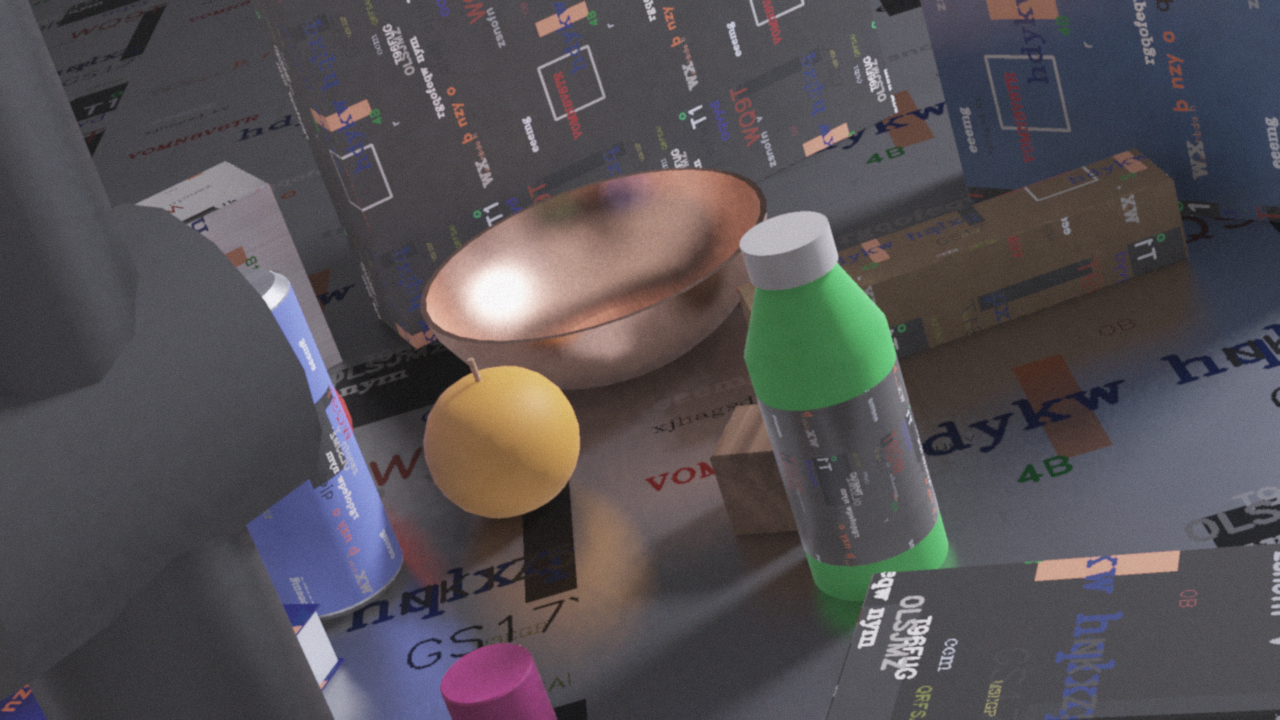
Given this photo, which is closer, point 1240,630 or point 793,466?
point 1240,630

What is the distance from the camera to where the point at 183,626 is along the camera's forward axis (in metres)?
0.547

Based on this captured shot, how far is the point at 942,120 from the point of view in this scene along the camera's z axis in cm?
106.9

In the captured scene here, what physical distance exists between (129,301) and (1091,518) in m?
0.353

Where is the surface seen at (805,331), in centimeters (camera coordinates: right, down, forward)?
(5.4, -0.9, 67.3)

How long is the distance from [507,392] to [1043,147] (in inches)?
11.07

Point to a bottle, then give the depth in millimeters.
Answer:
(836, 411), 680 millimeters

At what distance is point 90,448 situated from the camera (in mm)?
511

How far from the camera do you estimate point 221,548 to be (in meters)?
0.555

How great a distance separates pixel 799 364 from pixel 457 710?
15.6 cm

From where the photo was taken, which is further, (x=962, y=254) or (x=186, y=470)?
(x=962, y=254)

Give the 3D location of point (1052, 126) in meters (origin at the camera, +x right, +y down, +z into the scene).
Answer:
(0.183, -0.104, 0.918)

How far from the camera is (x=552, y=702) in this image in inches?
28.26

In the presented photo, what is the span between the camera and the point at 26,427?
50.4 centimetres

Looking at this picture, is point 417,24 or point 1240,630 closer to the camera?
point 1240,630

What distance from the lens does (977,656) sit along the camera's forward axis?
549 millimetres

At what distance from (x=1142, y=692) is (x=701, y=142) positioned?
22.57 inches

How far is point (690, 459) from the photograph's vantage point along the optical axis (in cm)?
83.8
